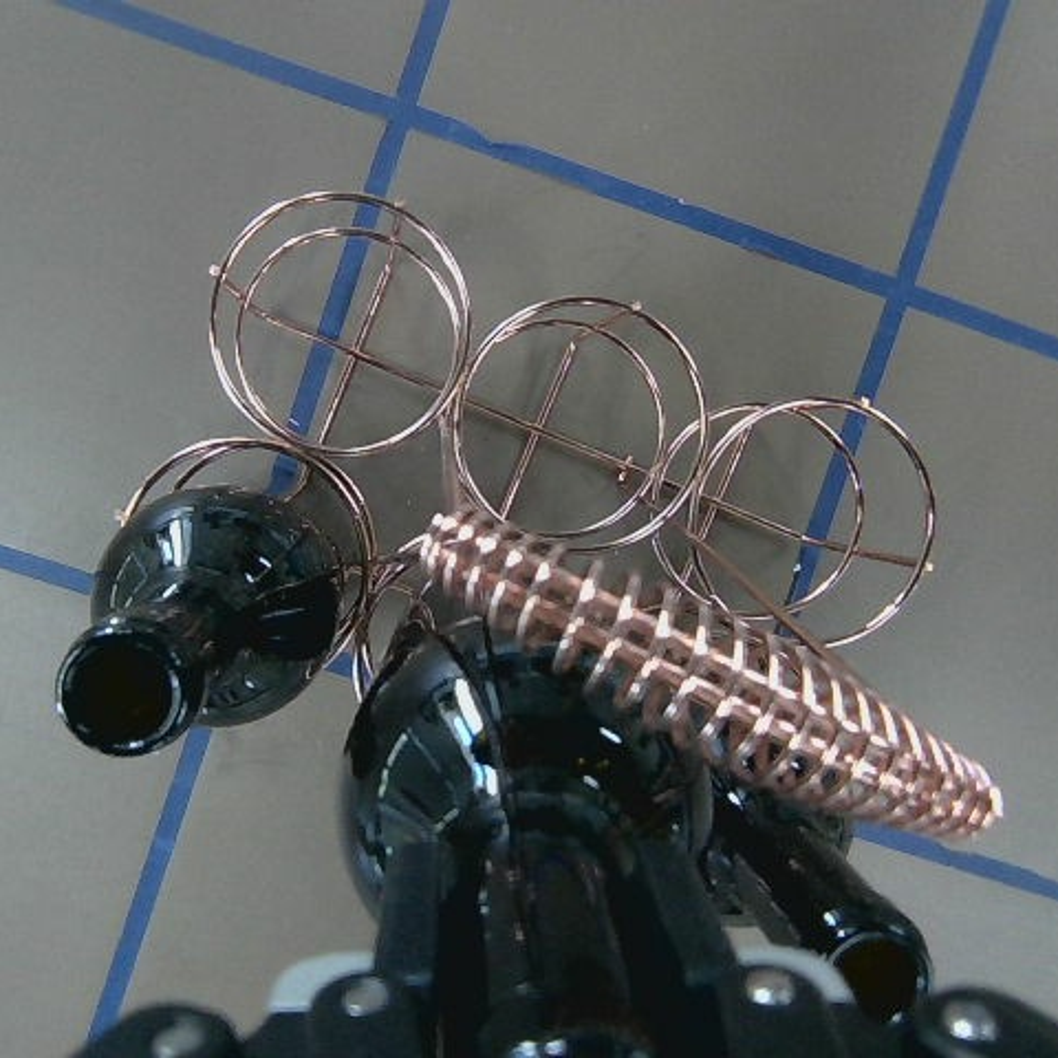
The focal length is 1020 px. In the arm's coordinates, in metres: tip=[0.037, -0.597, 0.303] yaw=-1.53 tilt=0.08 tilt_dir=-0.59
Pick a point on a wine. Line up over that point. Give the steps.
Wine: pixel (455, 748)
Where the gripper would land: (538, 905)
Error right in the picture ≈ -0.011 m
Error up in the picture ≈ 0.018 m
Picture right, in the arm's axes = (cos(yaw), sin(yaw)) = (cos(-1.53), sin(-1.53)) = (0.041, -0.999)
Picture up, in the arm's axes = (-sin(yaw), cos(yaw)) = (0.999, 0.041)
Move = error right * picture right + error up * picture up = -0.011 * (0.041, -0.999) + 0.018 * (0.999, 0.041) = (0.018, 0.012) m
New position = tip + move = (0.037, -0.597) + (0.018, 0.012) = (0.055, -0.585) m
Length of the move = sqrt(0.018^2 + 0.012^2) = 0.022 m
Lined up before moving (within 0.02 m)? 0.022 >= 0.02, so no
